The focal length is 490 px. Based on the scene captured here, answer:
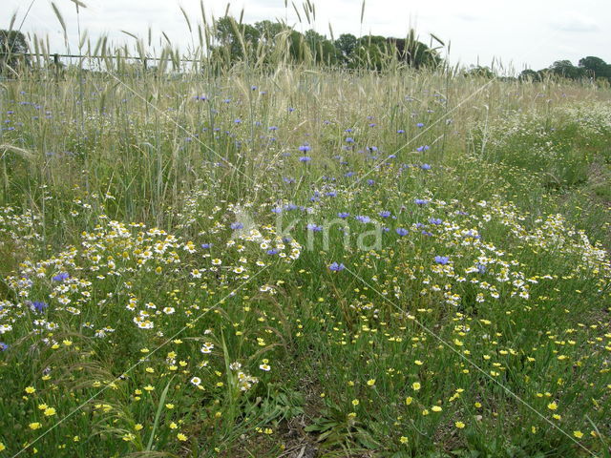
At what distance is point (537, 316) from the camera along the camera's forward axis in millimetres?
2348

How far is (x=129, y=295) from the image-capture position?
7.02 ft

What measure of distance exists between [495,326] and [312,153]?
93.4 inches

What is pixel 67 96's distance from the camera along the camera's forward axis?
478 cm

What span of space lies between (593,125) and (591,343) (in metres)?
7.83

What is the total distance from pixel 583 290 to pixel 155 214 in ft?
8.47

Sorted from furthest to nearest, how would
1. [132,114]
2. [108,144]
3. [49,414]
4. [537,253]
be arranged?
1. [132,114]
2. [108,144]
3. [537,253]
4. [49,414]

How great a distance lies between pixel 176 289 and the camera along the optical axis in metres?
2.24

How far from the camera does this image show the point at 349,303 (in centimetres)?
243

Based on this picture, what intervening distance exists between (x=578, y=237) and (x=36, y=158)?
381 centimetres

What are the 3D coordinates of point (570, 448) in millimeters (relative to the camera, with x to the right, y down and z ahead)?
(865, 718, 1594)

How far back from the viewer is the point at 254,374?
1.92 m

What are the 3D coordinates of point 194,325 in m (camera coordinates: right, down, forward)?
(-0.47, 0.41, 2.05)

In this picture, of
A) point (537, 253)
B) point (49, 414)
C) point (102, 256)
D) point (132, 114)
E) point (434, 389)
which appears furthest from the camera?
point (132, 114)

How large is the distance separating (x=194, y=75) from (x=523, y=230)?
9.31 feet

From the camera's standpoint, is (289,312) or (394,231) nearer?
(289,312)

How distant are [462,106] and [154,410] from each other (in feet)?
18.9

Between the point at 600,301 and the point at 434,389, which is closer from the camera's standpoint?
the point at 434,389

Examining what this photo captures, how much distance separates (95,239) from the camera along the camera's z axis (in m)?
2.66

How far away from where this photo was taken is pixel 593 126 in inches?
331

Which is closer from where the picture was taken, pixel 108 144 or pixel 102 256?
pixel 102 256

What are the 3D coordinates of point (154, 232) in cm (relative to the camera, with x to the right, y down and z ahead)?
(-80, 2, 259)

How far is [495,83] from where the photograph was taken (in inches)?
331
